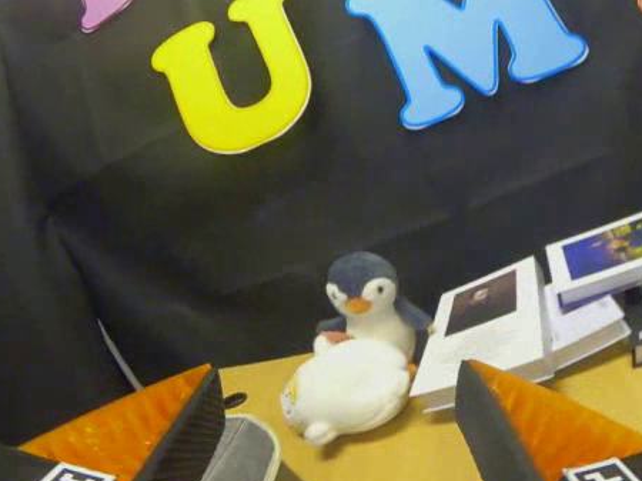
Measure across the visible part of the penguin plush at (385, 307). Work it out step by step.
Real span ≈ 14.0 cm
Edges: (330, 298), (426, 314)
Span in the image = √((426 - 330)² + (314 - 298)²) = 97 px
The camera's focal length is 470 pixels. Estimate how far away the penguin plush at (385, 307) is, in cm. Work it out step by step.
Depth = focal length × real span / span in the image = 470 × 14.0 / 97 = 67.8 cm
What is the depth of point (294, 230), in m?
0.900
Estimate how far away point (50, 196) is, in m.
1.071
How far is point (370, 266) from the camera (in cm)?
64.9
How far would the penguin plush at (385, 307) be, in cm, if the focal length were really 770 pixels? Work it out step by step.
Depth = focal length × real span / span in the image = 770 × 14.0 / 97 = 111.1 cm
